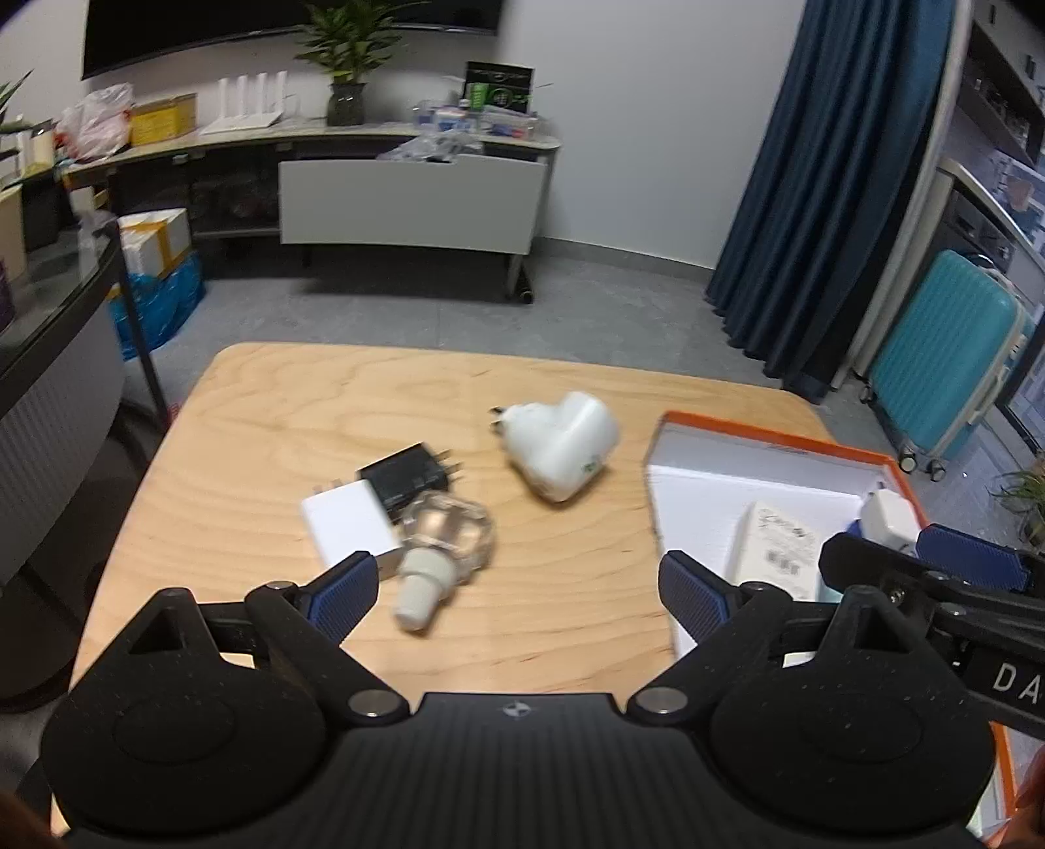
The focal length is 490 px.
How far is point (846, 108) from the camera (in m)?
0.806
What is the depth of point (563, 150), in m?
1.330
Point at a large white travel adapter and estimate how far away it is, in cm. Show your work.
Pixel: (561, 445)
Edge pixels: (515, 468), (602, 402)
Span in the image = sqrt((602 - 515)^2 + (468 - 402)^2) = 109 px
Physical span ≈ 6.6 cm
Depth = focal length * physical span / span in the image = 490 * 6.6 / 109 = 29.7 cm
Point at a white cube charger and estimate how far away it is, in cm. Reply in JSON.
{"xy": [349, 522], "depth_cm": 23.4}
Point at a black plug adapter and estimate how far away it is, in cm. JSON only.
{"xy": [409, 473], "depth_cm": 27.4}
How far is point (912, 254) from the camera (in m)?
1.106
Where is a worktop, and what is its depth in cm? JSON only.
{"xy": [260, 405], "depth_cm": 32.1}
